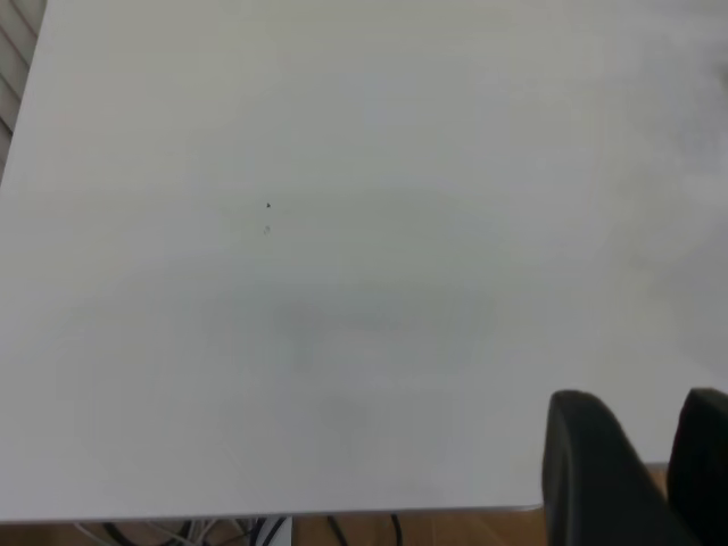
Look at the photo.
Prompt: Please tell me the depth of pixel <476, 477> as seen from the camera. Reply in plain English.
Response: Its depth is about 46.6 cm.

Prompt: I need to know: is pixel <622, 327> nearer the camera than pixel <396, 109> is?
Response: yes

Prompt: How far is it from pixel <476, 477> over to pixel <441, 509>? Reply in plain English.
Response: That's roughly 3.1 cm.

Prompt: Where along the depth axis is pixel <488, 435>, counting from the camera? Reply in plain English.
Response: Maybe 47.8 cm.

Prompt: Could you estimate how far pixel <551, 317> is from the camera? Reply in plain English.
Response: Depth: 51.3 cm.

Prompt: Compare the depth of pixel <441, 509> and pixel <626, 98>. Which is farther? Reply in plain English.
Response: Pixel <626, 98> is further away.

